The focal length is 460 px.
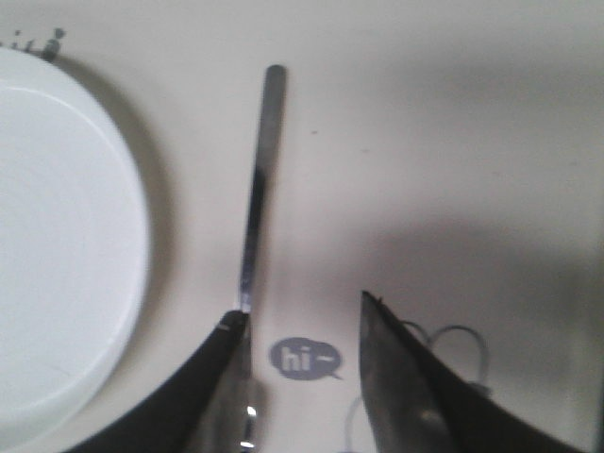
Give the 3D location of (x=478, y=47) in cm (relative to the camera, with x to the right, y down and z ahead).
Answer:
(7.2, -6.8, 18.8)

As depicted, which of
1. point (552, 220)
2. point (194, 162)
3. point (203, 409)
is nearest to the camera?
point (203, 409)

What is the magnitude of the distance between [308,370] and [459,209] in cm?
9.2

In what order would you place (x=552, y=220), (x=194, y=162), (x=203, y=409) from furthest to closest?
(x=194, y=162)
(x=552, y=220)
(x=203, y=409)

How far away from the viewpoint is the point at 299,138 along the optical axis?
20.0 cm

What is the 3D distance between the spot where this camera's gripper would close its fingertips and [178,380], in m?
0.04

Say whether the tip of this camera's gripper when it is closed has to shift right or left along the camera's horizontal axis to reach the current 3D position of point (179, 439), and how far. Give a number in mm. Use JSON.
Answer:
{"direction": "left", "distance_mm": 19}

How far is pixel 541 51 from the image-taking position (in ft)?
0.60

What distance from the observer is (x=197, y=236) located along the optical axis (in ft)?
0.68

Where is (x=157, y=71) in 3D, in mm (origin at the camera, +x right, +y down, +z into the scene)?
(-64, -65, 210)

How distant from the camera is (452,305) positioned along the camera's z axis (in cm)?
19.0

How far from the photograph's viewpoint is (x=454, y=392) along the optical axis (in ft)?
0.25

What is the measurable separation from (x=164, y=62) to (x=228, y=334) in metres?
0.15

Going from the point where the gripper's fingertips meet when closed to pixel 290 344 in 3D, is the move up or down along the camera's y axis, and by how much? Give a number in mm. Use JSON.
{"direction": "down", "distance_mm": 24}

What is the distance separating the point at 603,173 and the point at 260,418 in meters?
0.17

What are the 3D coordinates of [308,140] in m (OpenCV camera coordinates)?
(0.004, -0.032, 0.200)

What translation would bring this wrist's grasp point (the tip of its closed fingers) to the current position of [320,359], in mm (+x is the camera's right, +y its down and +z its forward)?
(6, 29, 82)

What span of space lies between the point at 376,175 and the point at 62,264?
0.484 feet

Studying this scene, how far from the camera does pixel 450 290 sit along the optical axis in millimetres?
190

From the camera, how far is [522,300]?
7.29 inches

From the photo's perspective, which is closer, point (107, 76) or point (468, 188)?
point (468, 188)

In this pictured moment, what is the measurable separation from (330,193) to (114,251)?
0.10 metres

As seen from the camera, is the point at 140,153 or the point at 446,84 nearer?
the point at 446,84

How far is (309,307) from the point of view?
199 millimetres

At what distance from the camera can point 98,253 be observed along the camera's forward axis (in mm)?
210

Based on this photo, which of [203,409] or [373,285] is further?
[373,285]

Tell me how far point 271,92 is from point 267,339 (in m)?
0.11
